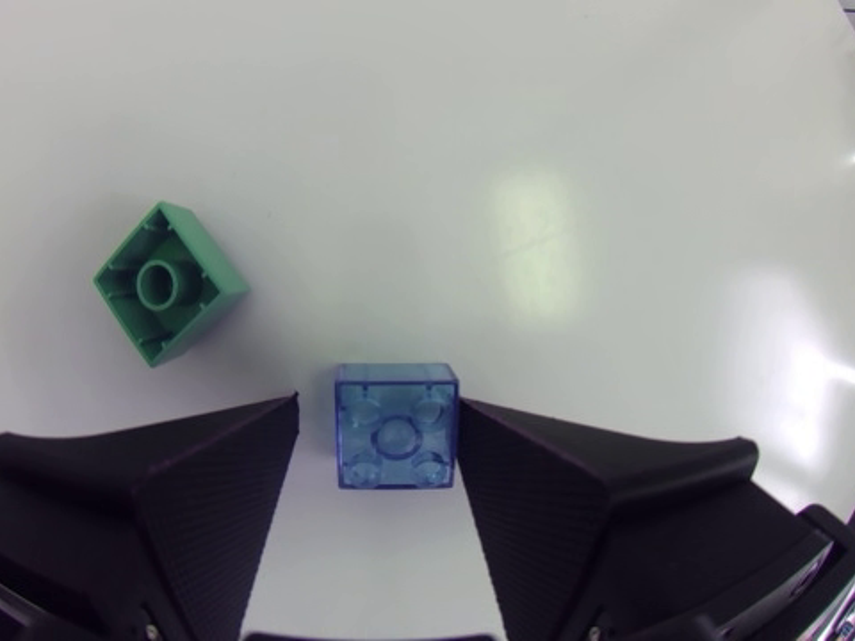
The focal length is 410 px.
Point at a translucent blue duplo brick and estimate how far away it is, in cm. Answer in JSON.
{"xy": [398, 399], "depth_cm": 10.0}
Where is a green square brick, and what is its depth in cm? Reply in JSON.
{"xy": [171, 285], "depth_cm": 10.7}
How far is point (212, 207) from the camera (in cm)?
11.5
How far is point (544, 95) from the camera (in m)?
0.11
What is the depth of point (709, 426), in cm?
11.9
